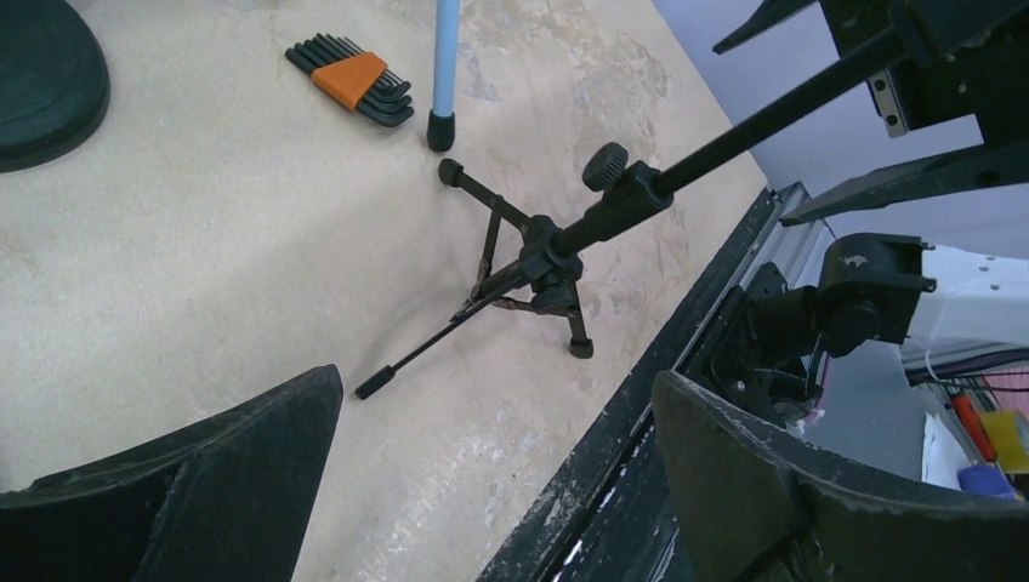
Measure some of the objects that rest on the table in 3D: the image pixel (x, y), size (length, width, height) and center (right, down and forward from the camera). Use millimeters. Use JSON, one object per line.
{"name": "hex key set", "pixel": [357, 79], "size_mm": [77, 45, 17], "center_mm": [-104, -134, 338]}
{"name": "black round base", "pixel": [441, 131], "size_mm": [21, 14, 25], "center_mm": [-53, -107, 359]}

